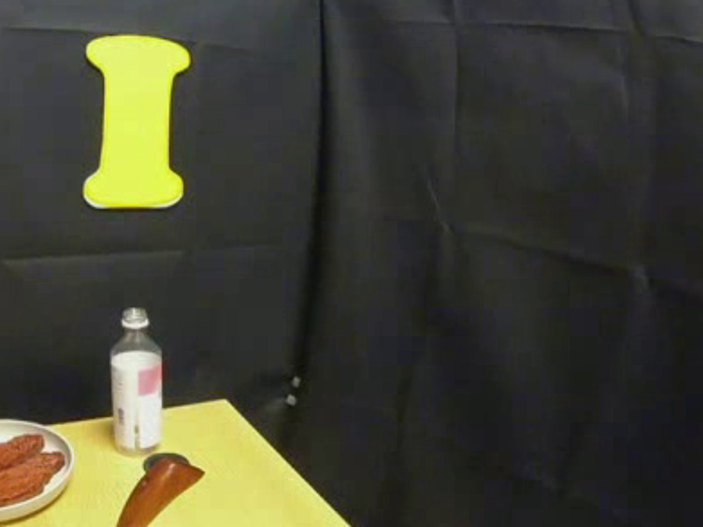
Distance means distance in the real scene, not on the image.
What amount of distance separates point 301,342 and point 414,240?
0.324 metres

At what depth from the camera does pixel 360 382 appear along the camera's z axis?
3.320ft

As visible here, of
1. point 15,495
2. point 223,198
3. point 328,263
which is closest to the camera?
point 15,495

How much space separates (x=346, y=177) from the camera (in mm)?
1027

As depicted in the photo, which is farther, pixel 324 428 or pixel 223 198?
pixel 324 428

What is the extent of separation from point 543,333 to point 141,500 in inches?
25.91

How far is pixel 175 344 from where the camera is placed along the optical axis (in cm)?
90.9

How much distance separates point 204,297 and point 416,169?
0.427m

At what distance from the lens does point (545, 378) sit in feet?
2.668

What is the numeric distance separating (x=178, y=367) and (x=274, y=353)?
0.641ft

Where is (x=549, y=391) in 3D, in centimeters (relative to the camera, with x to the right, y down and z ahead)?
(30.6, 19.2, 80.7)

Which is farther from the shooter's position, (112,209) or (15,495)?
(112,209)

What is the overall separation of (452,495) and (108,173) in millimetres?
792

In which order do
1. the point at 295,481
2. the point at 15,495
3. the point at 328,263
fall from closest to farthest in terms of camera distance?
the point at 15,495
the point at 295,481
the point at 328,263

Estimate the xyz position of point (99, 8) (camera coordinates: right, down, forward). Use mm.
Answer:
(-331, -453, 742)

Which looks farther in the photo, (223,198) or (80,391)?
(223,198)

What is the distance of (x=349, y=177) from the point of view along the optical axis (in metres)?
1.022

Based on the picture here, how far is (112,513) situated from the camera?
500 millimetres

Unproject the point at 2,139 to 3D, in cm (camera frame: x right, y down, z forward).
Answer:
(-45.9, -21.2, 67.7)

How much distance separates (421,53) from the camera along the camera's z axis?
36.15 inches

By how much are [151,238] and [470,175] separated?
509mm

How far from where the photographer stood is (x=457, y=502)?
881 millimetres

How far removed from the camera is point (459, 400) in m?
0.898
